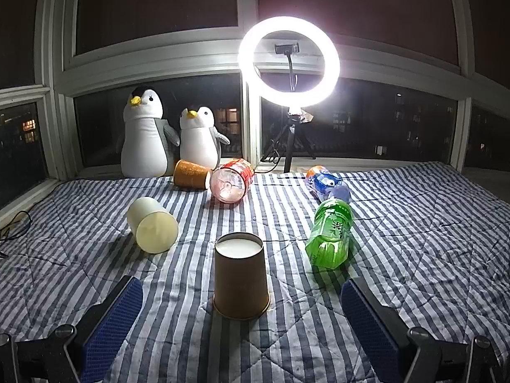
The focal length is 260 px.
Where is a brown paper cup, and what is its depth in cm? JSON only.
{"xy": [240, 277], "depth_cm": 26.4}
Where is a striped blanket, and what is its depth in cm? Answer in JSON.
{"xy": [194, 381], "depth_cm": 20.7}
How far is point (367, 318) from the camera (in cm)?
8.1
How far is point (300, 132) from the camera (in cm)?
82.6
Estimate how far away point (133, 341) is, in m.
0.246
